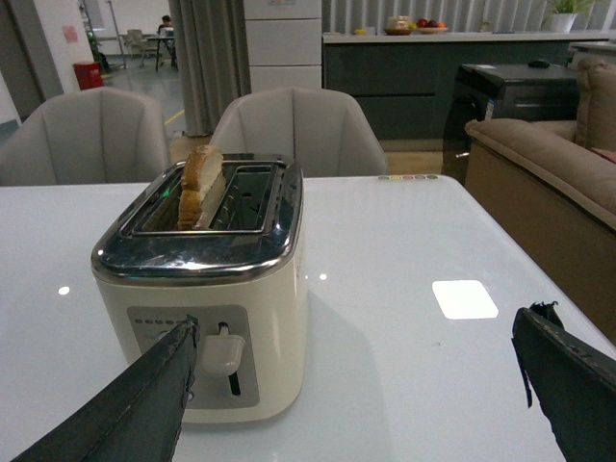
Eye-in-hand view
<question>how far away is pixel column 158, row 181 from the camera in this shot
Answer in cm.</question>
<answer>Close to 38.0 cm.</answer>
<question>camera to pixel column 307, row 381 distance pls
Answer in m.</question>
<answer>0.399 m, roughly.</answer>
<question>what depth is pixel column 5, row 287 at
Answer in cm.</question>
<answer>About 54.5 cm.</answer>
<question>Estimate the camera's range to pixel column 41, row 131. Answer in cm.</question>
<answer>Roughly 102.4 cm from the viewpoint.</answer>
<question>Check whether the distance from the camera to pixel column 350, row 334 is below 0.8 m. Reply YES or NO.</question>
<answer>YES</answer>
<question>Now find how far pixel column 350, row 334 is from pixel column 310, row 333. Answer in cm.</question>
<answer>About 4.8 cm apart.</answer>
